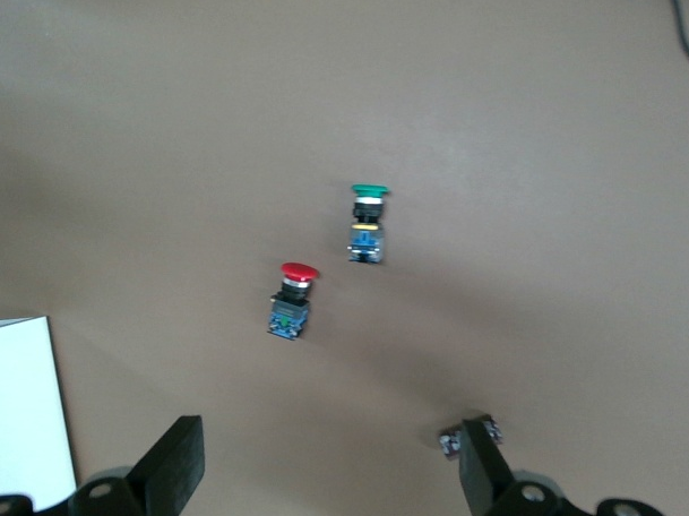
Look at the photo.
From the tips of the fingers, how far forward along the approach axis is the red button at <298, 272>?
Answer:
Looks like 0.305 m.
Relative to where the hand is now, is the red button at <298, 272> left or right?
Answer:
left
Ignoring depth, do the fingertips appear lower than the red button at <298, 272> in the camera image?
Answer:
Yes.
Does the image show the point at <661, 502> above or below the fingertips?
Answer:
In the image, the point at <661, 502> is below the fingertips.
